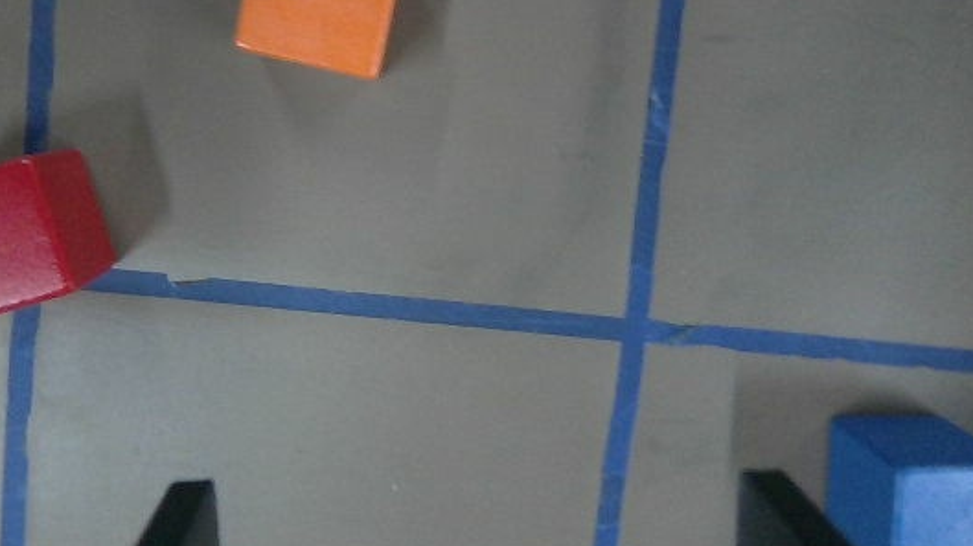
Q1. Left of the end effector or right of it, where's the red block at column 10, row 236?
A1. Left

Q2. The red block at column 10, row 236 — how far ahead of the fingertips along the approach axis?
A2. 13.2 cm

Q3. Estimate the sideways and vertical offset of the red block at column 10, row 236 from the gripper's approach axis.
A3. 14.8 cm left, 2.9 cm up

